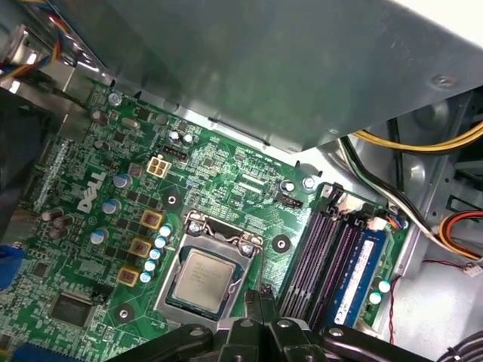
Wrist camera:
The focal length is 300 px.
[request] what is distance of the board at (220, 177) to the camera
Roughly is fine. Spell it out.
[reply] Nineteen centimetres.
[request] Width of the small silvery-grey square cpu greater than 1.6 centimetres?
[reply] Yes.
